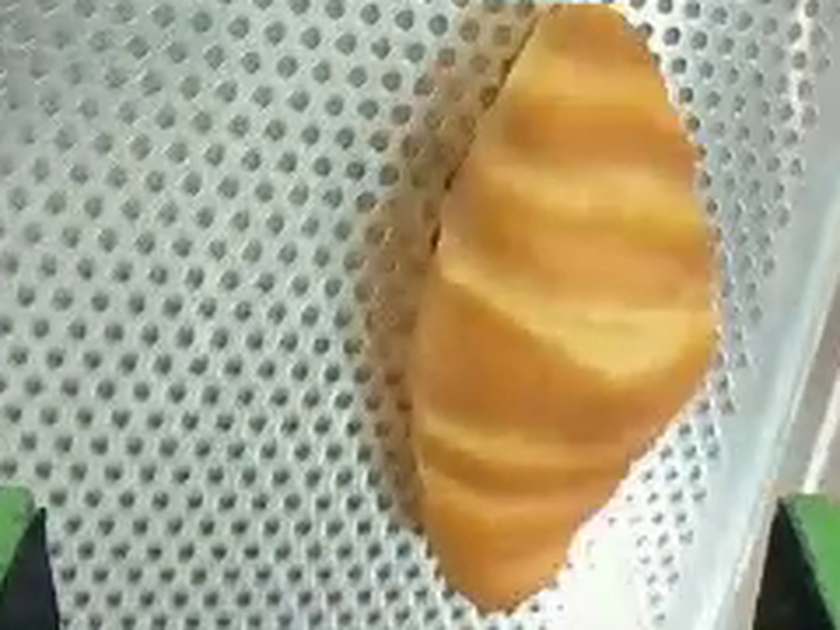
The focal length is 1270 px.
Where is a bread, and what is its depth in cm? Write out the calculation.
Location: (565, 327)
Edge pixels: (429, 280), (711, 348)
Span in pixels = sqrt((711 - 429)^2 + (348 - 280)^2) = 290 px
True span: about 6.3 cm
Distance from the camera = focal length * true span / span in pixels = 1270 * 6.3 / 290 = 27.6 cm
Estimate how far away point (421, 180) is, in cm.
28.8
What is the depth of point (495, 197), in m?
0.26
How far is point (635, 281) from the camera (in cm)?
25.9
